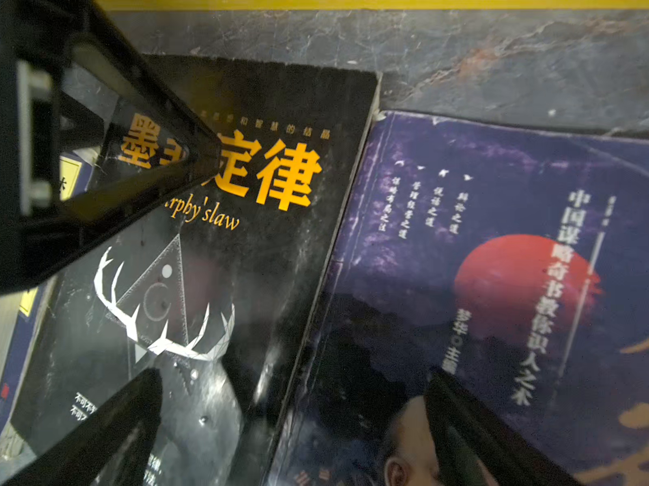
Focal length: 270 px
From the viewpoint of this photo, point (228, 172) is 0.132 m away.
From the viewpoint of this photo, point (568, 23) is 0.123 m away.
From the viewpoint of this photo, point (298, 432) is 0.117 m away.
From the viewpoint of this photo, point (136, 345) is 0.129 m away.
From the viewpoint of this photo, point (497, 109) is 0.124 m away.
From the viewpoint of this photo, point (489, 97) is 0.125 m away.
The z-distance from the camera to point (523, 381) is 0.108 m.
